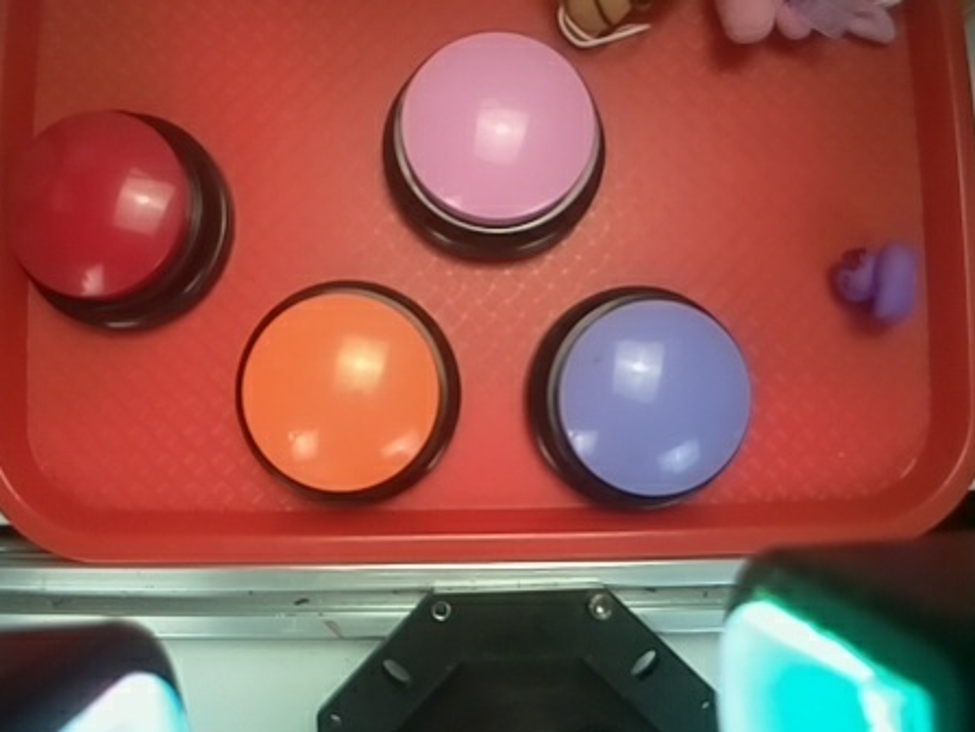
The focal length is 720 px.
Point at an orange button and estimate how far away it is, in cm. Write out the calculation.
Position in the image: (344, 391)
Edges: (238, 392), (458, 392)
Span in pixels = 458 - 238 = 220 px
Actual span ~ 8.0 cm
Depth = focal length * actual span / span in pixels = 720 * 8.0 / 220 = 26.2 cm
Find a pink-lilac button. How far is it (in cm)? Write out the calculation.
Position in the image: (499, 136)
Edges: (395, 131), (599, 131)
Span in pixels = 599 - 395 = 204 px
Actual span ~ 7.6 cm
Depth = focal length * actual span / span in pixels = 720 * 7.6 / 204 = 26.8 cm
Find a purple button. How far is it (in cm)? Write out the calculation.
Position in the image: (651, 395)
Edges: (635, 504), (661, 294)
Span in pixels = sqrt((661 - 635)**2 + (504 - 294)**2) = 212 px
Actual span ~ 7.7 cm
Depth = focal length * actual span / span in pixels = 720 * 7.7 / 212 = 26.2 cm
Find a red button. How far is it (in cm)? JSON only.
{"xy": [107, 210], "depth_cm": 26.1}
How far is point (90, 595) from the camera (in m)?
0.291
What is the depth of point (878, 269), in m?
0.275
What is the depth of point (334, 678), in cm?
29.0
